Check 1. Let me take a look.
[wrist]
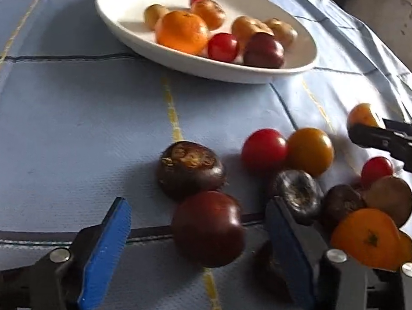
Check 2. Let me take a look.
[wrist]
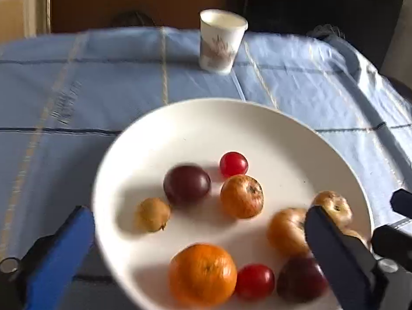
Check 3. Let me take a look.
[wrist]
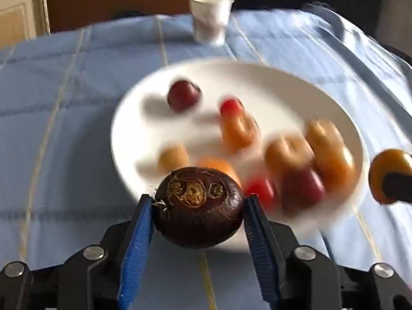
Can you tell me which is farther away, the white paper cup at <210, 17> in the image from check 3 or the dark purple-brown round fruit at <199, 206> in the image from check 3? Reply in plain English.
Farther: the white paper cup

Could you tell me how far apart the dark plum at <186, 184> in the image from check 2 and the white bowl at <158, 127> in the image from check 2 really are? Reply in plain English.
Close to 8.0 centimetres.

